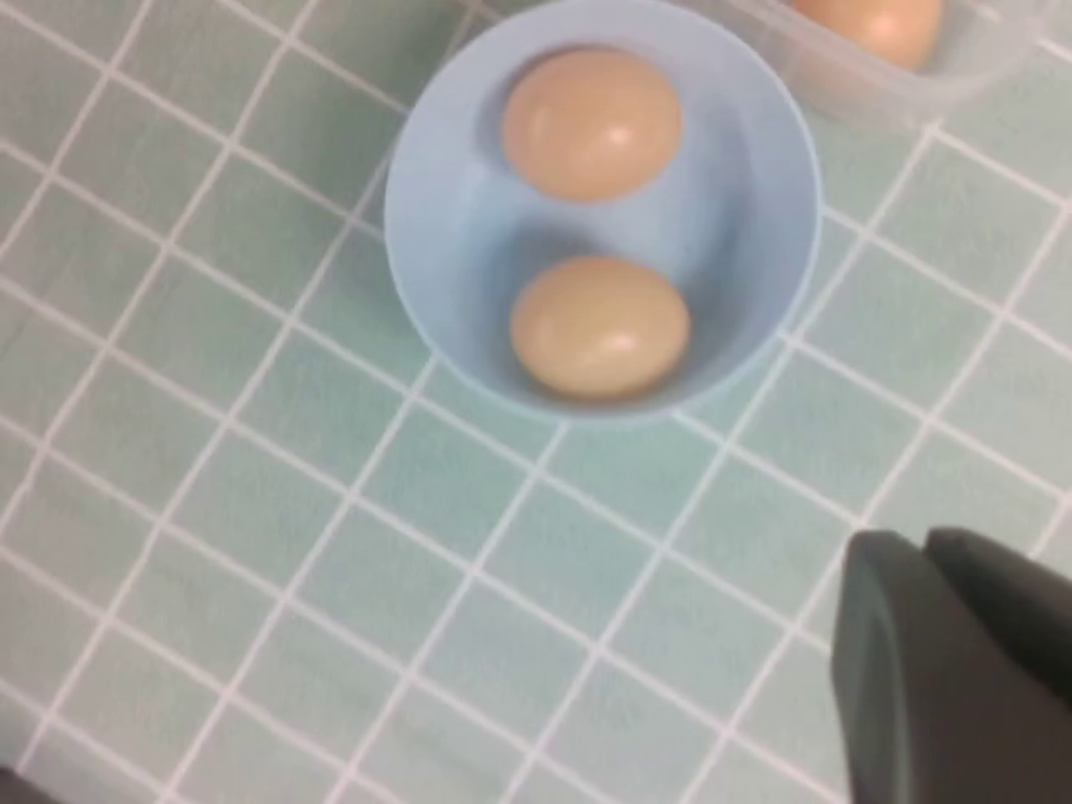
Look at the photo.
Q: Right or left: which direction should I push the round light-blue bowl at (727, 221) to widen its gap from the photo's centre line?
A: right
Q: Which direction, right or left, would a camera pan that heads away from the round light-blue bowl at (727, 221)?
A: left
